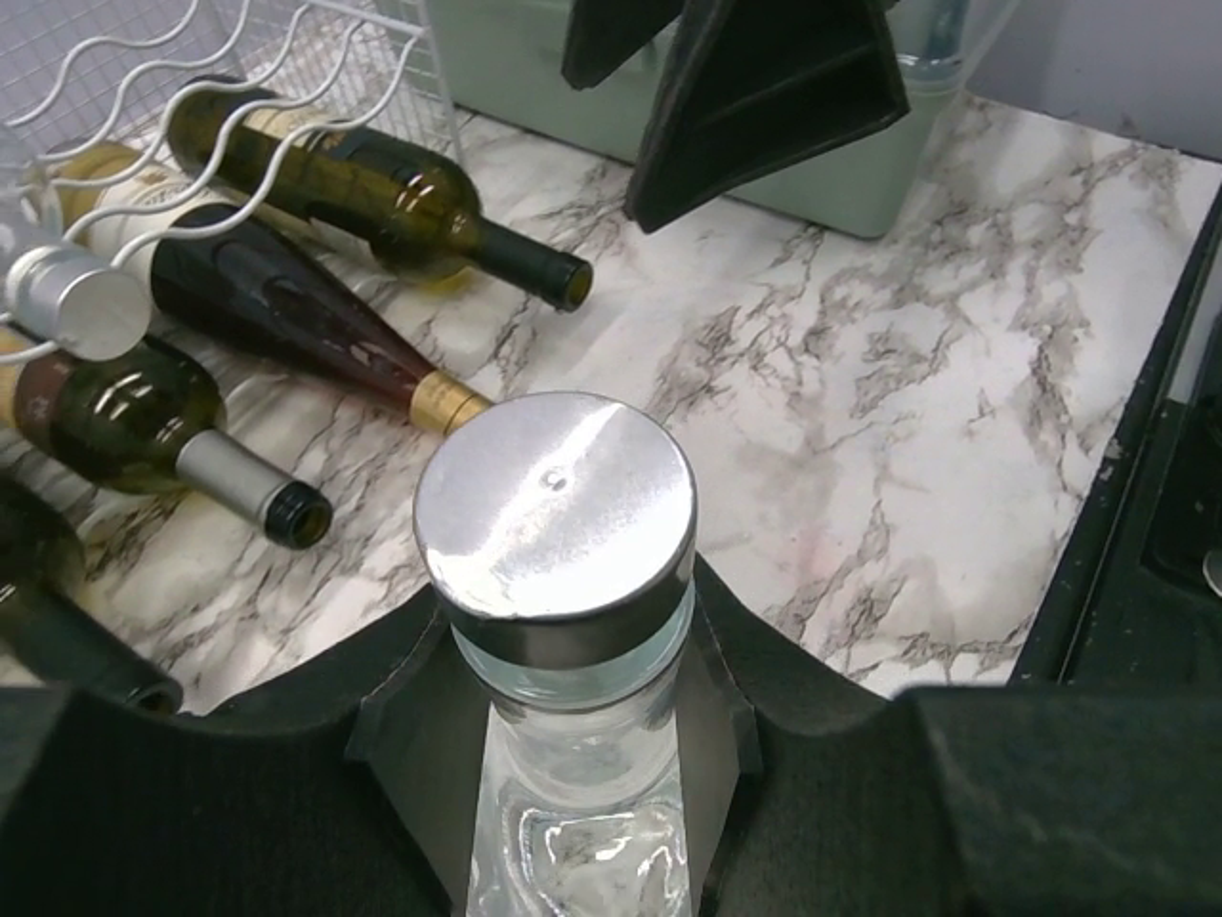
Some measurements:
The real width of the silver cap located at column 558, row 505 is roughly 3.1 cm.
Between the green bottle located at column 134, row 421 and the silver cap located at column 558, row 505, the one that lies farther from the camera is the green bottle.
